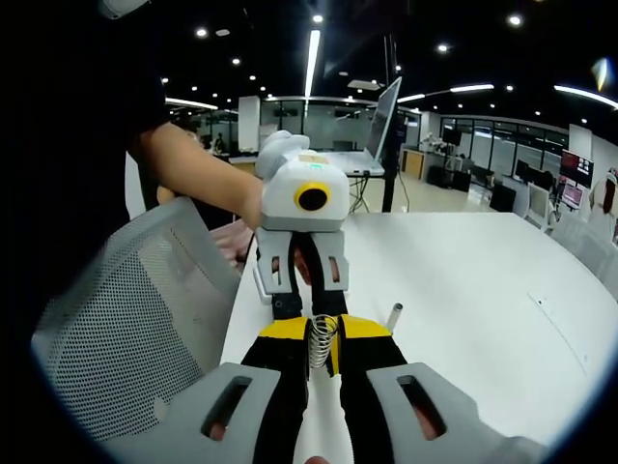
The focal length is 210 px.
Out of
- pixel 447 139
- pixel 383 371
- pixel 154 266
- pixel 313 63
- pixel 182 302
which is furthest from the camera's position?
pixel 447 139

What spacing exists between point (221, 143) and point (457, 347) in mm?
6798

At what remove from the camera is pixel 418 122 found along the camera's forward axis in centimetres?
518.8

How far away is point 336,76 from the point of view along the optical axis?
4291 millimetres

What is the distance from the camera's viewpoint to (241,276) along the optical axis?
13.83 inches

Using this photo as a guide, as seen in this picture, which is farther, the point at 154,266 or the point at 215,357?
the point at 215,357

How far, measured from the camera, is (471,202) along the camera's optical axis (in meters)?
3.653

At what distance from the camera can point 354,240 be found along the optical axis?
0.471 m

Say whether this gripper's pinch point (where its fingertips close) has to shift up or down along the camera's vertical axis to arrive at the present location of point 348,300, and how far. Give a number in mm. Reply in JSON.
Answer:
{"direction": "down", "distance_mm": 48}

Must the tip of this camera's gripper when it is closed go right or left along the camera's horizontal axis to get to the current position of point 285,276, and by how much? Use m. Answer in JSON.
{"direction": "left", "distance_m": 0.030}

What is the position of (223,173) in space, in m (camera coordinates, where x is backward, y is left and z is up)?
(-0.245, 0.124, 0.073)

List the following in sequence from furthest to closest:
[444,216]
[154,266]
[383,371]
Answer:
[444,216], [154,266], [383,371]

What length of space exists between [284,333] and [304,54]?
196.53 inches

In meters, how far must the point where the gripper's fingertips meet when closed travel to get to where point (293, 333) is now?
0.040

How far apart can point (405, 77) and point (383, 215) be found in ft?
17.641

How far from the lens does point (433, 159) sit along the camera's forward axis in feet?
14.704

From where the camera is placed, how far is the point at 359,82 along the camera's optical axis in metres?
4.208

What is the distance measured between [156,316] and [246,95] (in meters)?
6.792

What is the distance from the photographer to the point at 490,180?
376.5cm

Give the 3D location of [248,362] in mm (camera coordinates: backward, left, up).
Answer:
(-62, 26, -50)

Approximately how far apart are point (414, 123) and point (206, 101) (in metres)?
6.607

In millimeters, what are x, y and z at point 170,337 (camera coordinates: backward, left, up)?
(-164, 167, -124)

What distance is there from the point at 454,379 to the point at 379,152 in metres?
0.469

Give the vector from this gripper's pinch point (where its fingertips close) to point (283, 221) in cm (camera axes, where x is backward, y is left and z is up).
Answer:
(-4.8, 3.3, 6.8)

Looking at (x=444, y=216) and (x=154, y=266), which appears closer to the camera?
(x=154, y=266)

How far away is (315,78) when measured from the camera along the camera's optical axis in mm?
4453
